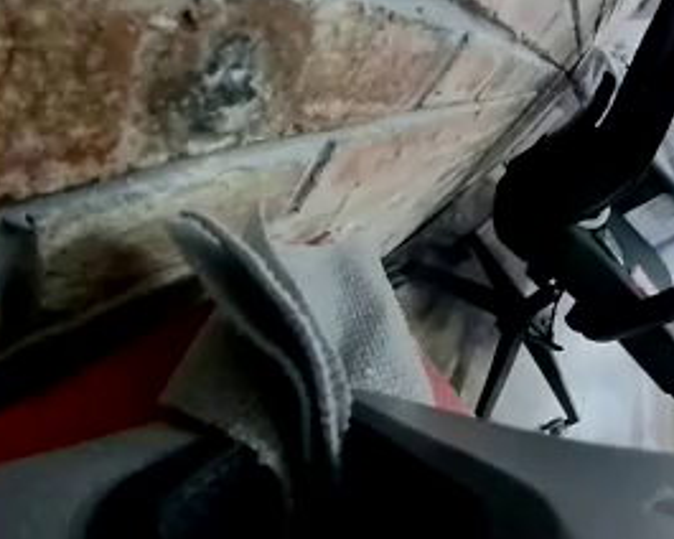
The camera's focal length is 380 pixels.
Of the two, pixel (265, 179) and pixel (321, 395), which is closest to the camera?
Pretty sure it's pixel (321, 395).
How long would a straight line from pixel (321, 395) to pixel (446, 186) be?
Roughly 67.6 centimetres.
Please report the distance between the lens and pixel (382, 26).
Roughly 10.2 centimetres from the viewpoint.
If I'm looking through this camera, how far away is pixel (128, 283)?
Approximately 11.9 centimetres.
